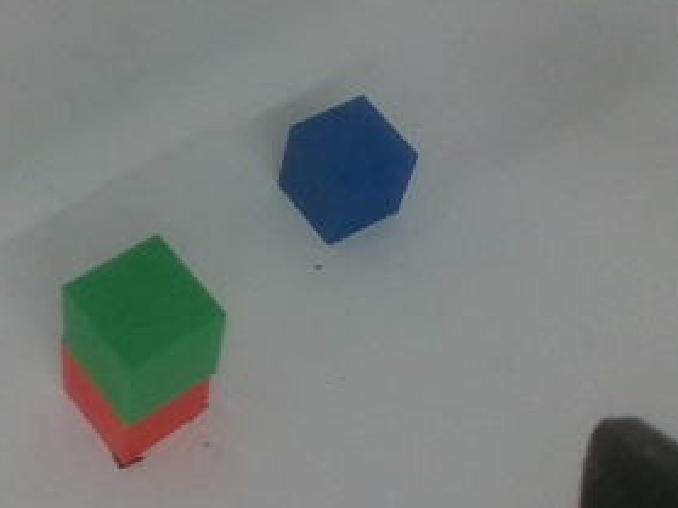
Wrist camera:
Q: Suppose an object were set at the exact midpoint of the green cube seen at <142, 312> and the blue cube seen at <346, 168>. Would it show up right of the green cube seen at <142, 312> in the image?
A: yes
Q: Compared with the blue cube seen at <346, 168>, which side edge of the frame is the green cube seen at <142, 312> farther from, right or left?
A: right
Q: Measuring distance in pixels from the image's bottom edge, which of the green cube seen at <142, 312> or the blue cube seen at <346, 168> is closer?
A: the green cube
